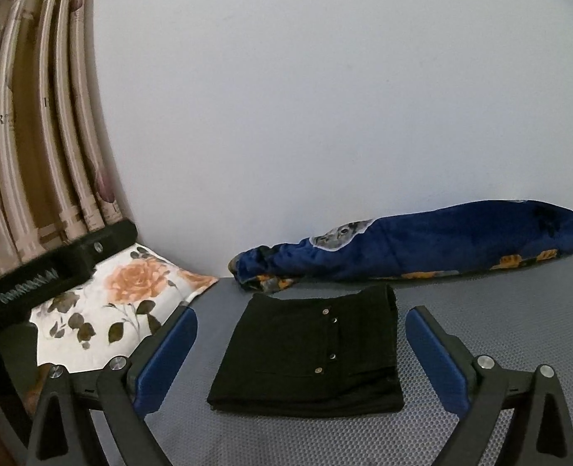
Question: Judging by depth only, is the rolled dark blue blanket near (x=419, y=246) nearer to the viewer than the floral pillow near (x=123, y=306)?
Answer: yes

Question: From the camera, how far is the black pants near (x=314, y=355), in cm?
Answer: 31.1 cm

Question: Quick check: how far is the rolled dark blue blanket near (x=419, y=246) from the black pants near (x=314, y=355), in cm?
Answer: 26.4 cm

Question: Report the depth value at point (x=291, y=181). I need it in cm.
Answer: 58.4 cm

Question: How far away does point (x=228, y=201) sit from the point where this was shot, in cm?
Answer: 67.9 cm

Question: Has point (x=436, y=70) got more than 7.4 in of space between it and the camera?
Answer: yes

